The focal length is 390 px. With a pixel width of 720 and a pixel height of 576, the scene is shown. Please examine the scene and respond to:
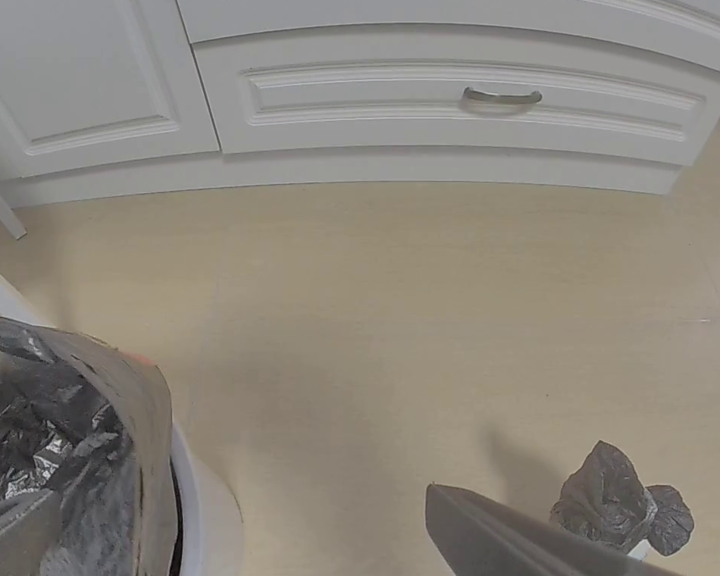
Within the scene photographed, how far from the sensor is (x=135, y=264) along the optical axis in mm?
534

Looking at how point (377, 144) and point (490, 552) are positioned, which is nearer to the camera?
point (490, 552)

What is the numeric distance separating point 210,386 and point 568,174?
0.646 meters

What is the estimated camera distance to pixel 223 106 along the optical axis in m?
0.496

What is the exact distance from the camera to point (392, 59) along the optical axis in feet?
1.535

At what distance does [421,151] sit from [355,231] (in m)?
0.161

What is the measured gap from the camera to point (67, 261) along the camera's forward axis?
1.735 feet

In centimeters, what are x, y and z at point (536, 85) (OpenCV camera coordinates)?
(25.0, -26.4, 50.2)

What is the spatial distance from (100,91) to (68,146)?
0.135 meters

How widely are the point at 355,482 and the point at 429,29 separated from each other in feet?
1.692

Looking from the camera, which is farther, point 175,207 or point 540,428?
point 175,207

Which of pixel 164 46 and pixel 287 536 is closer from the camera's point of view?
pixel 287 536

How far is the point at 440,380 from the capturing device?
469 mm

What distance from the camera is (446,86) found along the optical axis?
1.648 feet

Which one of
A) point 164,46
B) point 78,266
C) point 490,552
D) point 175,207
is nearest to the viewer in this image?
point 490,552

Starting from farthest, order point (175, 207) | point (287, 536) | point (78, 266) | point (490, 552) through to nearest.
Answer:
1. point (175, 207)
2. point (78, 266)
3. point (287, 536)
4. point (490, 552)

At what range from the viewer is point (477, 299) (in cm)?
53.4

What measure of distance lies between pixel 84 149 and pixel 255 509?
592 mm

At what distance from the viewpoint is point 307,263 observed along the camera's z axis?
55.2cm

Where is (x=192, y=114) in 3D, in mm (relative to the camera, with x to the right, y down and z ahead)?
(-226, -252, 498)

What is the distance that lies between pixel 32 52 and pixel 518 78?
25.79 inches

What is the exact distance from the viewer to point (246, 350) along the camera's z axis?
471mm

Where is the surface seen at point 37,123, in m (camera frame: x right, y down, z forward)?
(-0.486, -0.275, 0.452)
